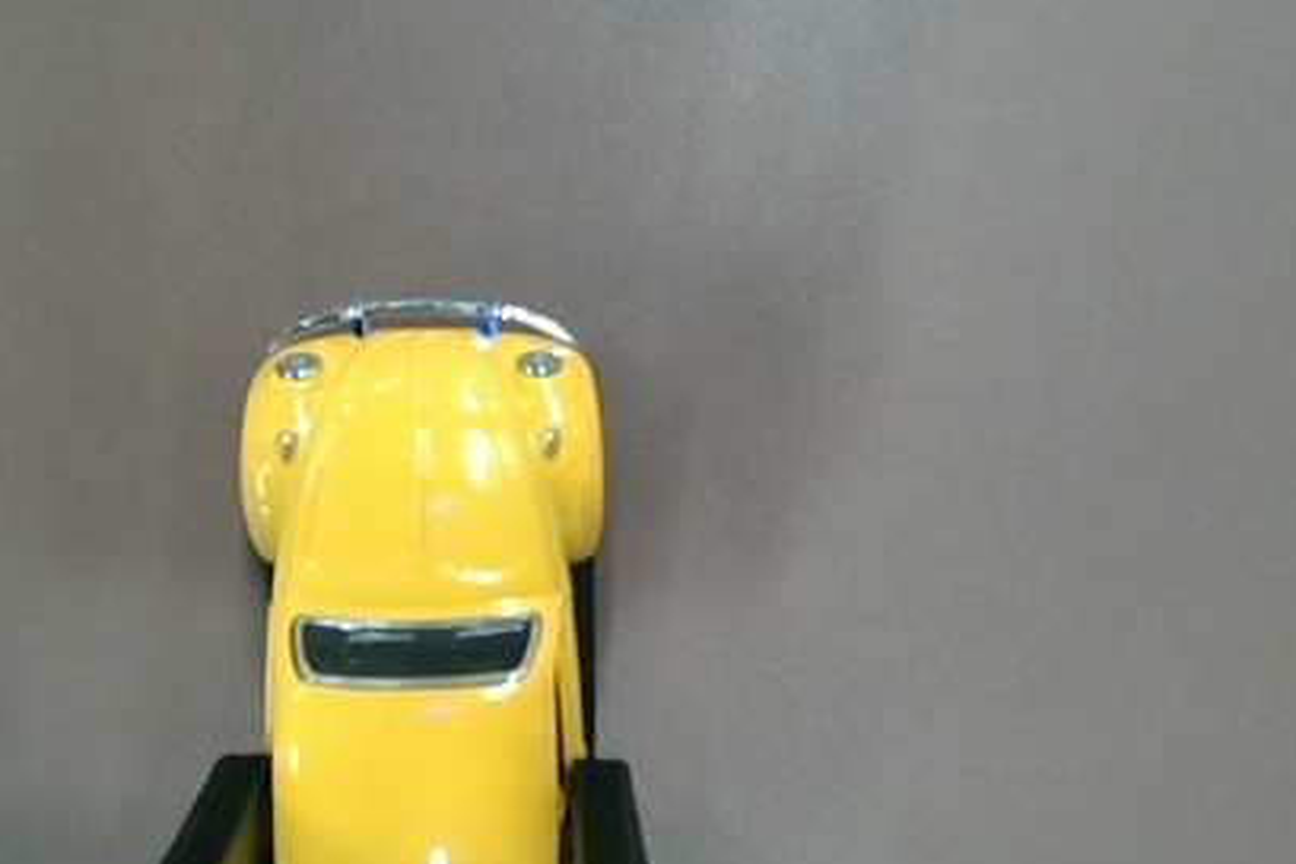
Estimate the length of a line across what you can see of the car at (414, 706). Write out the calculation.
Actual size ~ 3.8 cm
Endpoints: (268, 706), (589, 706)
Apparent size = 589 - 268 = 321 px
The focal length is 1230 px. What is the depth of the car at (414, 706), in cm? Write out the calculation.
Depth = focal length * actual size / apparent size = 1230 * 3.8 / 321 = 14.6 cm
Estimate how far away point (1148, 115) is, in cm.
16.2
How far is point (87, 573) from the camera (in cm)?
17.2
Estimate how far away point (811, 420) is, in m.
0.167
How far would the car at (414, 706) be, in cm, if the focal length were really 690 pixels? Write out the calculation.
Depth = focal length * actual size / apparent size = 690 * 3.8 / 321 = 8.2 cm
